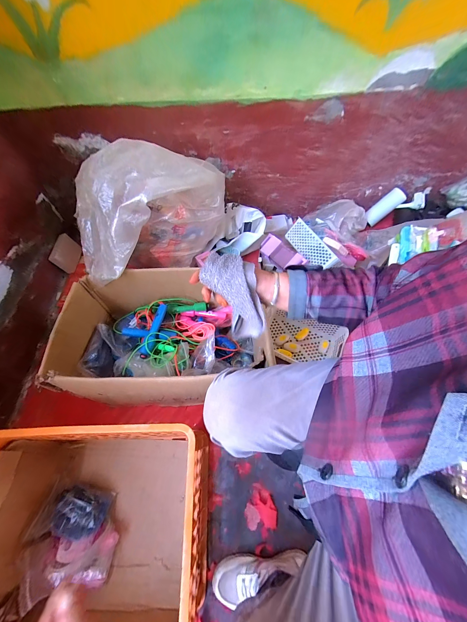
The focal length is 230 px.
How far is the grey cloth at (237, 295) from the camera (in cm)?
41.3
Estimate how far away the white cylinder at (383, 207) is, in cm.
112.0
